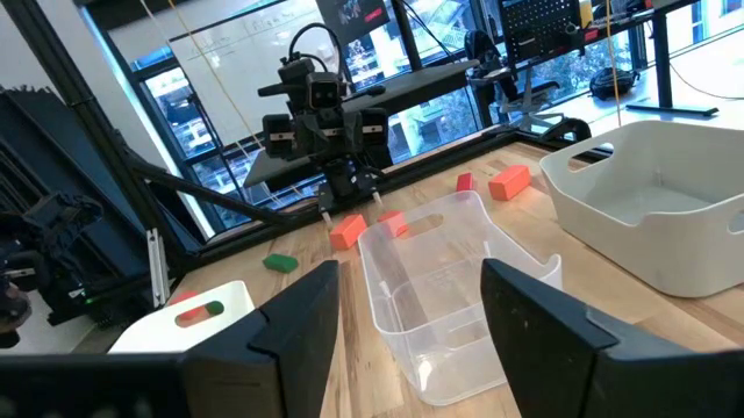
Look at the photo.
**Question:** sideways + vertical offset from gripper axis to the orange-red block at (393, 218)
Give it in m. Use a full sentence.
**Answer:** To line the gripper up with the orange-red block at (393, 218) in its own frame, it should move 0.006 m right and 0.106 m down.

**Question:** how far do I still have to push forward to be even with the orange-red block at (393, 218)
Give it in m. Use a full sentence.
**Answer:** Moving straight along its axis, the tool tip reaches the level of the orange-red block at (393, 218) after 0.306 m.

